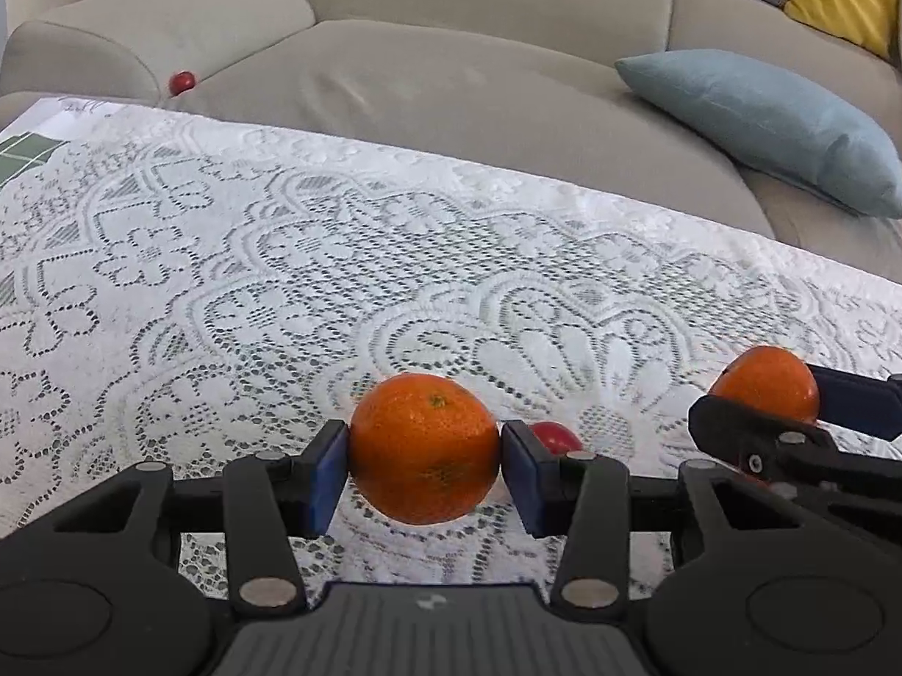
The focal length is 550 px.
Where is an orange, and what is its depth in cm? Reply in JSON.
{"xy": [426, 450], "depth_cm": 13.9}
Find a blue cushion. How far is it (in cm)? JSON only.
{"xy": [777, 122], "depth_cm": 57.9}
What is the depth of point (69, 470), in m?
0.179
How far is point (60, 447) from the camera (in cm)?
18.6
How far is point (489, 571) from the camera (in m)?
0.182
